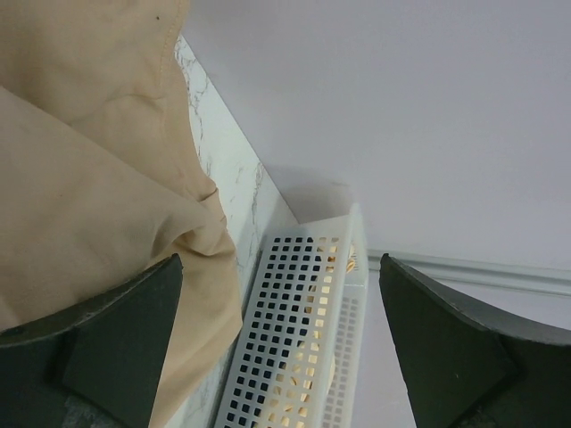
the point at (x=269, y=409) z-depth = 0.299 m.
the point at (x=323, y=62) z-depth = 0.243 m.
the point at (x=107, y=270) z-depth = 0.126 m.
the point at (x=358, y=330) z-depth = 0.526 m.
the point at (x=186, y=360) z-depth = 0.208 m.
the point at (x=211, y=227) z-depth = 0.188 m.
